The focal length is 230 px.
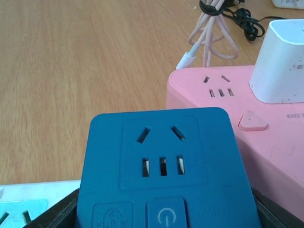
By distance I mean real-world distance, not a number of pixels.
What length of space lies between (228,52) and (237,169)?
21.8 cm

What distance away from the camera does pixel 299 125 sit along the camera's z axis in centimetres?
13.1

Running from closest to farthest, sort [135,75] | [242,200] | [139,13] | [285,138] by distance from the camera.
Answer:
[242,200]
[285,138]
[135,75]
[139,13]

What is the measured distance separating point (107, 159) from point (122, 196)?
1.6 centimetres

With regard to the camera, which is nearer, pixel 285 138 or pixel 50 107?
pixel 285 138

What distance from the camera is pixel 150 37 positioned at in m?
0.292

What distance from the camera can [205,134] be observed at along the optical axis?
0.092 meters

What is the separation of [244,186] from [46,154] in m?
0.162

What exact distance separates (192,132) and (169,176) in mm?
21

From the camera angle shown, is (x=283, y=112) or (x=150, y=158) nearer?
(x=150, y=158)

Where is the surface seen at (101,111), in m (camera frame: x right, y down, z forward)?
(-0.046, -0.002, 0.218)

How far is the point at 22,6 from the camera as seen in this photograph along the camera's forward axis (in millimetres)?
344

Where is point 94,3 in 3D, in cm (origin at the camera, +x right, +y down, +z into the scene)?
(-8.4, -16.2, 35.0)

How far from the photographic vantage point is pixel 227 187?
0.077 metres

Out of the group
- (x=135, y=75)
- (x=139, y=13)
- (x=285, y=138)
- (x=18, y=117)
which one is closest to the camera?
(x=285, y=138)

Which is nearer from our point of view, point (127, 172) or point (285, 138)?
point (127, 172)

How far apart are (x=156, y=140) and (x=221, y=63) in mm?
195

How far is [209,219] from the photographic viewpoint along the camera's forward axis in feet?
0.233

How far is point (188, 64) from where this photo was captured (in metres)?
0.169

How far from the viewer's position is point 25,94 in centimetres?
23.4

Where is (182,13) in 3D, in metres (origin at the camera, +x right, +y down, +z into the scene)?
(0.043, -0.141, 0.328)

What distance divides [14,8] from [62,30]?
99 mm

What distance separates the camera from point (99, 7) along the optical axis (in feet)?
1.121
